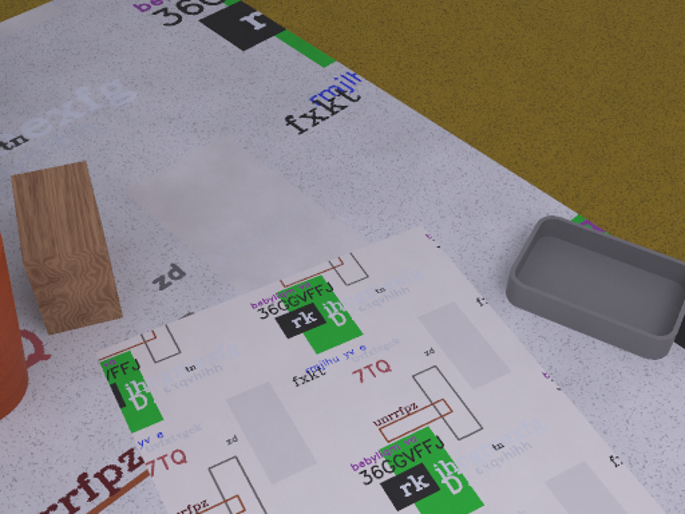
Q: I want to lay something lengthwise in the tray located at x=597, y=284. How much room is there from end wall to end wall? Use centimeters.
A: 9.0 cm
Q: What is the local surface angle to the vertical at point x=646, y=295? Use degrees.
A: 90°
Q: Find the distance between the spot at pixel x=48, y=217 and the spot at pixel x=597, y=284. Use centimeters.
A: 31.1 cm
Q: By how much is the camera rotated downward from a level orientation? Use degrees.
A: 47°
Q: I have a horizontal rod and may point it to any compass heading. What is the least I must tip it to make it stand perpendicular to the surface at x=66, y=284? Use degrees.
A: 0°
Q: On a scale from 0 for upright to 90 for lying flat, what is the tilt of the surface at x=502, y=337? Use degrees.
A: 90°
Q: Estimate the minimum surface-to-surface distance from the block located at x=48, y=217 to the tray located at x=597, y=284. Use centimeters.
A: 21.9 cm
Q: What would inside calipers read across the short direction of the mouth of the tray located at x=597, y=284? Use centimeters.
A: 5.9 cm
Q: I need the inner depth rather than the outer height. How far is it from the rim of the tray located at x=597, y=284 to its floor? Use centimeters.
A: 1.5 cm
